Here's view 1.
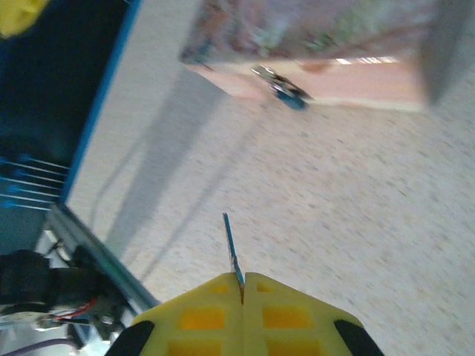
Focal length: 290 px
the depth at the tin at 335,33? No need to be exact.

203 mm

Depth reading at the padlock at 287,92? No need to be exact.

270 mm

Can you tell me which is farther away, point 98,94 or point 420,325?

point 98,94

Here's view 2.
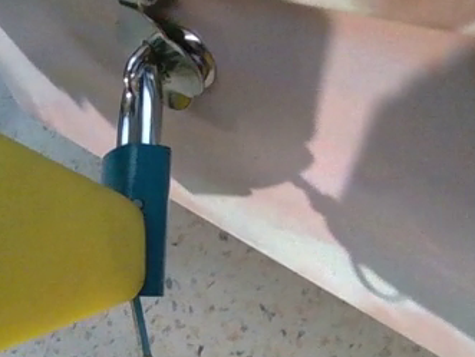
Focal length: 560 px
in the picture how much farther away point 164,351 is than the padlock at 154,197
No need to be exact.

104 mm

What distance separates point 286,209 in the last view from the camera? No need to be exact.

120 mm

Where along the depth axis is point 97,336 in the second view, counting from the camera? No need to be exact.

206 mm

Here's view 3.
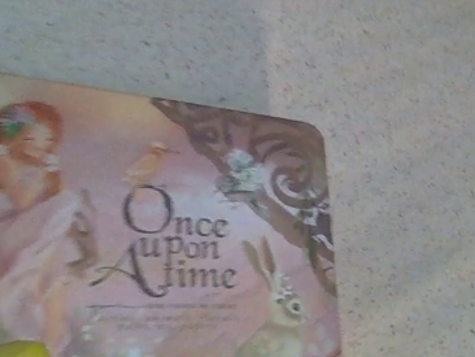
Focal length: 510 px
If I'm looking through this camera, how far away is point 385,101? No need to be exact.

475 mm

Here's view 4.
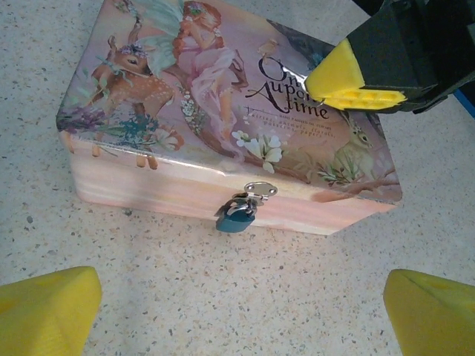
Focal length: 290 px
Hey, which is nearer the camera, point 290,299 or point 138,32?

point 138,32

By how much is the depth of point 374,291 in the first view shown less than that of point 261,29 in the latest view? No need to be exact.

34 mm

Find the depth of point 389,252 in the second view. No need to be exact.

105 mm

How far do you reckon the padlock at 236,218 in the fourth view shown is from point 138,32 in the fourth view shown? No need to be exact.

150 mm

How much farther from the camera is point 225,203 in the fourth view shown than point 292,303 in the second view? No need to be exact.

31 mm

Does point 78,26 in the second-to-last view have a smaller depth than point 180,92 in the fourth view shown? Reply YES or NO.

NO

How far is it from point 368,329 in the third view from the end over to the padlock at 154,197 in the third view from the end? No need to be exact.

106 mm

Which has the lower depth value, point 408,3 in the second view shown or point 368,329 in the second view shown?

point 408,3 in the second view shown

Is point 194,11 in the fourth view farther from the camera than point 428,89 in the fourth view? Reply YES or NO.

YES

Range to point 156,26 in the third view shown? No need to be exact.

426 mm

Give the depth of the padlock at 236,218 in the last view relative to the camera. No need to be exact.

217 mm

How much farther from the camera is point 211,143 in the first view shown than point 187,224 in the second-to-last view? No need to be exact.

109 mm

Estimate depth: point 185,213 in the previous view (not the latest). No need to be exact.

280 mm

